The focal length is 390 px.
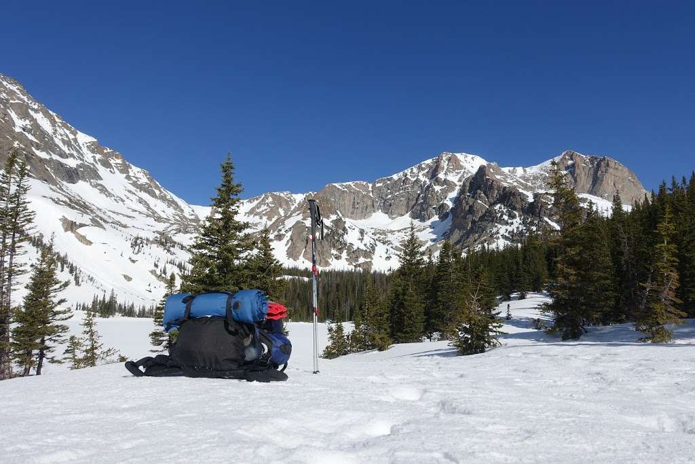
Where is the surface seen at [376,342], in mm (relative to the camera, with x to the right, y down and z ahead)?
(2091, 8021, 27922)

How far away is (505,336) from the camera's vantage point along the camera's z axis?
23984mm

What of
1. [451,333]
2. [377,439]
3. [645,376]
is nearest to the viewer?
[377,439]

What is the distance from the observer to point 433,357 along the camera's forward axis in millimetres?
11750

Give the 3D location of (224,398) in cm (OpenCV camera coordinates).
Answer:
(-148, 201, 466)

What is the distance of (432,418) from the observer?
3.85 m

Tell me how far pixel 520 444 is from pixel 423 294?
4584 centimetres

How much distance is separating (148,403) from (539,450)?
4056 millimetres

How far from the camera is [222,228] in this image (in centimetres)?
2378

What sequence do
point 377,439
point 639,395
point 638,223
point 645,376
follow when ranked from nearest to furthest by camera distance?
point 377,439 < point 639,395 < point 645,376 < point 638,223

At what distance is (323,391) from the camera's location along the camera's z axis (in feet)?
17.3

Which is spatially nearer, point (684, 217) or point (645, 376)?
point (645, 376)

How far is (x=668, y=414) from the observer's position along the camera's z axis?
392cm

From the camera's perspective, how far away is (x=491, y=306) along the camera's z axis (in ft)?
48.0

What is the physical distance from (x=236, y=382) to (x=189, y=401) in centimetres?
138

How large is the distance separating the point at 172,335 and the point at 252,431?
20.2m

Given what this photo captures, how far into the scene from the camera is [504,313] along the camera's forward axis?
46.4 metres

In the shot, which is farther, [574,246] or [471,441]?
[574,246]

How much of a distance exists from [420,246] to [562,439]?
49764 mm

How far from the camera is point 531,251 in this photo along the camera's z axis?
78.2 meters

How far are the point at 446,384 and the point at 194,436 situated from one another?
411cm

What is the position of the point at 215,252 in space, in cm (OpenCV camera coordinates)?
(-804, 124, 2347)

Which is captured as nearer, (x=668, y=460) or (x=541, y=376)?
(x=668, y=460)
